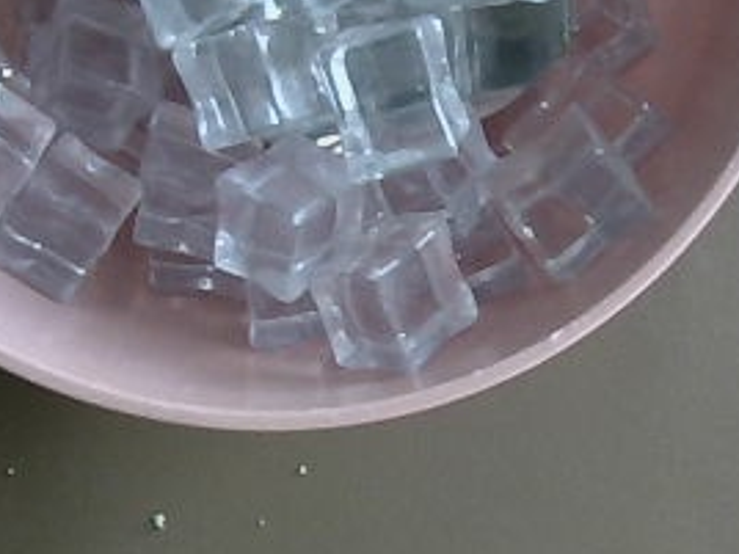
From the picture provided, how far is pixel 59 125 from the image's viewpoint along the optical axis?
0.26 meters

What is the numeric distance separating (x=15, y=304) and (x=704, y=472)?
17.9 cm

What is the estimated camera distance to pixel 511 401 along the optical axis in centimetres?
32.3

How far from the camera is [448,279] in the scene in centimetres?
24.9

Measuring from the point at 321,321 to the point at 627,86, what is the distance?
0.286 ft

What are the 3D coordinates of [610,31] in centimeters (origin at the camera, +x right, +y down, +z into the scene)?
(5.3, -5.3, 28.4)

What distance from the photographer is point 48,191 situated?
25.7cm

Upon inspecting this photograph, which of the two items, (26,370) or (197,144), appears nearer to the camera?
(26,370)

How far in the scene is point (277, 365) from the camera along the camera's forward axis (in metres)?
0.26

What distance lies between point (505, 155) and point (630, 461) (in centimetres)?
10.4

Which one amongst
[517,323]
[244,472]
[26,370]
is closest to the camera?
[26,370]

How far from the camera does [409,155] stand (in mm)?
233

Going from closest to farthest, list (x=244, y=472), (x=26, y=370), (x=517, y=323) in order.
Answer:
(x=26, y=370) < (x=517, y=323) < (x=244, y=472)

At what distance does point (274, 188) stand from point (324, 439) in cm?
9.7

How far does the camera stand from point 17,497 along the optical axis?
0.32 metres

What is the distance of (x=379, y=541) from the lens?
0.32 metres

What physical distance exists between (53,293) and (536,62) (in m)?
0.11

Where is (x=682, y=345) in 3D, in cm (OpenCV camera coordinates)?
(8.1, 1.8, 32.6)

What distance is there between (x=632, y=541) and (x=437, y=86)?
0.15m

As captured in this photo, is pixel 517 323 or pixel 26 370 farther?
pixel 517 323

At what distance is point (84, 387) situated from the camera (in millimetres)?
220

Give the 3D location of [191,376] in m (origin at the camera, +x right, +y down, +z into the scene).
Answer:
(-0.034, 0.019, 0.244)

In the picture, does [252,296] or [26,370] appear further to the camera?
[252,296]
